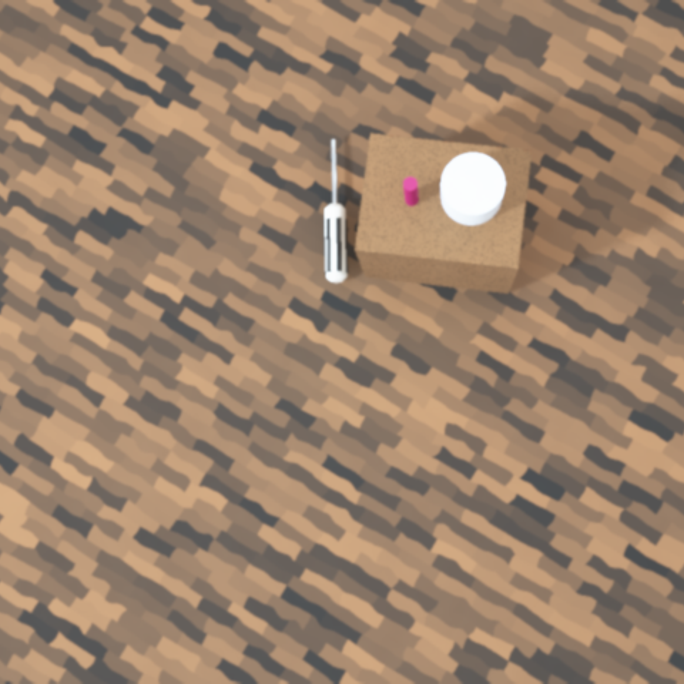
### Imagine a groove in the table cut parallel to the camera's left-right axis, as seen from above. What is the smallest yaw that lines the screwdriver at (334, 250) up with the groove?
89 deg

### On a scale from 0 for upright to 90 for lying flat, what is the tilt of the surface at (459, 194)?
90 deg

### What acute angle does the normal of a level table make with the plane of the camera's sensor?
81 deg

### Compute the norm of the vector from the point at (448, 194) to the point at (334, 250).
11.3 cm

